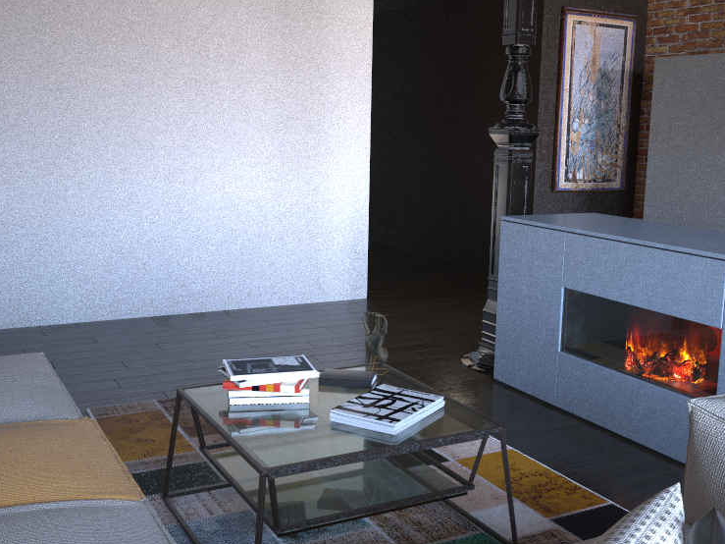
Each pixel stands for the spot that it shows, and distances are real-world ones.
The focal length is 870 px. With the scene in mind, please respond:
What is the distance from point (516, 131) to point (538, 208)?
2.72 metres

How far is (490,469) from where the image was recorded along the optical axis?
3.23m

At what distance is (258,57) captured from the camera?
5756 mm

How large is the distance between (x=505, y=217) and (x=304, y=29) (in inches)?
94.6

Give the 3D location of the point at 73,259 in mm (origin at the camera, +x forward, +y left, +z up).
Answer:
(5425, 1770, 75)

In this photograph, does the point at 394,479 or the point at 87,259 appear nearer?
the point at 394,479

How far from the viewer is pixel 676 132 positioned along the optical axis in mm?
6140

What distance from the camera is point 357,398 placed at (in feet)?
8.74

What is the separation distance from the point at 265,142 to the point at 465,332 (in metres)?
1.85

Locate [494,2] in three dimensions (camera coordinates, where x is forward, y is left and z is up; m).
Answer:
(7.30, -1.12, 2.27)

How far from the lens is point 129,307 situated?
5.63 m

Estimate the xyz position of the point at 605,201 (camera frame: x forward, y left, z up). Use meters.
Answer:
(7.35, -2.08, 0.60)

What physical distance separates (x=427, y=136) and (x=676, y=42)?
245cm

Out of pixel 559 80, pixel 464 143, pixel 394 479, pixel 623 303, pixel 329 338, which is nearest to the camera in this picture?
pixel 394 479

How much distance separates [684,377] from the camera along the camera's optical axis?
329 cm

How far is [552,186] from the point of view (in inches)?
277

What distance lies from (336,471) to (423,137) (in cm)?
607

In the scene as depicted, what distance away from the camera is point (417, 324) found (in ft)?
18.4

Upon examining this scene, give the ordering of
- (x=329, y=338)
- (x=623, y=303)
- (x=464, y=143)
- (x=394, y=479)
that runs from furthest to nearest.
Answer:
(x=464, y=143) → (x=329, y=338) → (x=623, y=303) → (x=394, y=479)

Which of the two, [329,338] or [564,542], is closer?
[564,542]

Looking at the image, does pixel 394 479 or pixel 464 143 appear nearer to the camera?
pixel 394 479

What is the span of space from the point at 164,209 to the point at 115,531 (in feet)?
12.9

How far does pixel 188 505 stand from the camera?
2.91 metres
